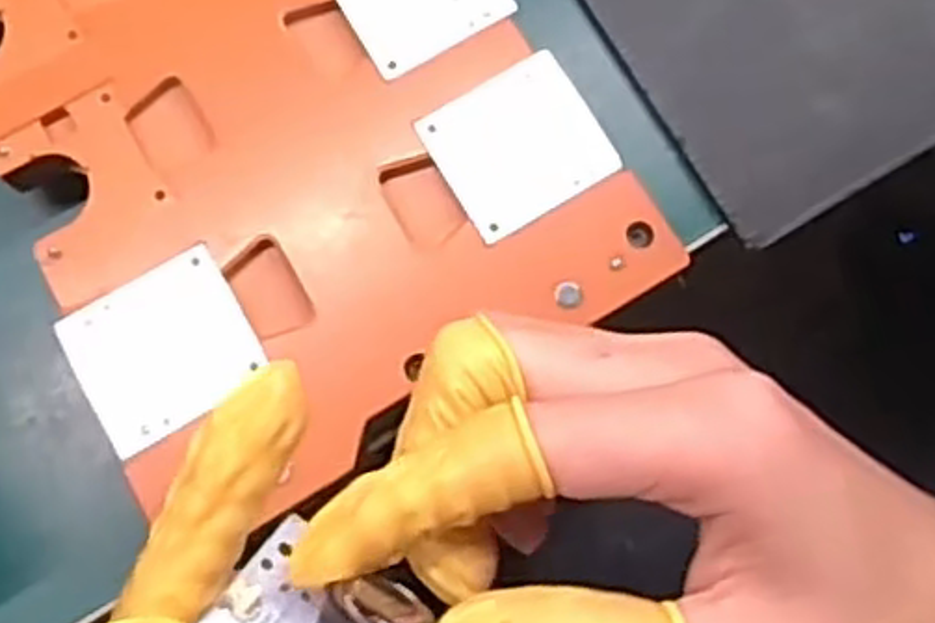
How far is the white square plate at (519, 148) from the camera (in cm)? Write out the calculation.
Edges: (449, 188), (587, 106)
Real size ≈ 4.9 cm
Apparent size = √((587 − 449)² + (188 − 106)²) = 161 px
Focal length ≈ 1160 px
Depth = focal length × real size ÷ apparent size = 1160 × 4.9 ÷ 161 = 35.3 cm
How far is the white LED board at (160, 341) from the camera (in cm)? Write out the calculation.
Edges: (84, 396), (243, 310)
Real size ≈ 5.2 cm
Apparent size = √((243 − 84)² + (396 − 310)²) = 181 px
Depth = focal length × real size ÷ apparent size = 1160 × 5.2 ÷ 181 = 33.3 cm
